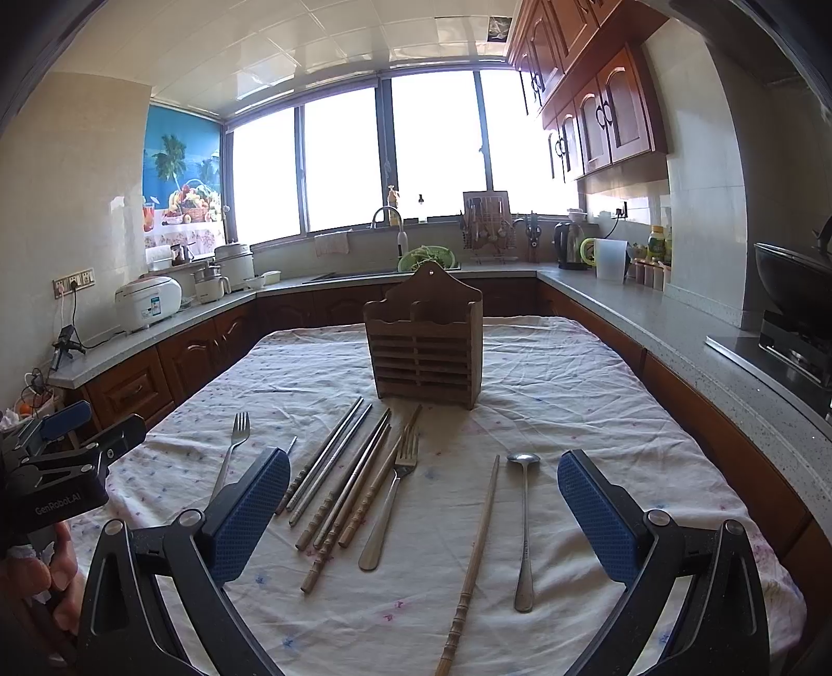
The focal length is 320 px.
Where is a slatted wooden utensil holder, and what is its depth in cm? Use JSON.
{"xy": [426, 329], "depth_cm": 40.1}
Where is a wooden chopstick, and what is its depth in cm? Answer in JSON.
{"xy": [379, 477], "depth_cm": 30.0}
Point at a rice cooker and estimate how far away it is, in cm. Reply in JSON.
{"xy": [151, 299], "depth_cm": 102.0}
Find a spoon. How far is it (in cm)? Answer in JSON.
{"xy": [524, 597], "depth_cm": 16.5}
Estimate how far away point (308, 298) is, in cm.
151.9
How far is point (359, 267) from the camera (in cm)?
196.6
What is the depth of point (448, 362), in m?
0.408
